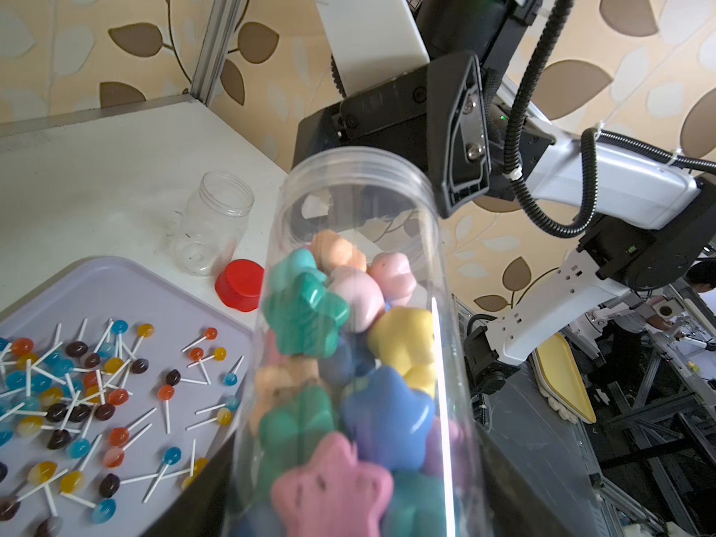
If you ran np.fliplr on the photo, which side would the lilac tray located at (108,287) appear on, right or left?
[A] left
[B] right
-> [B] right
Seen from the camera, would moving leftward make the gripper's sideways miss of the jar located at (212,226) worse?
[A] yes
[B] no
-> [B] no
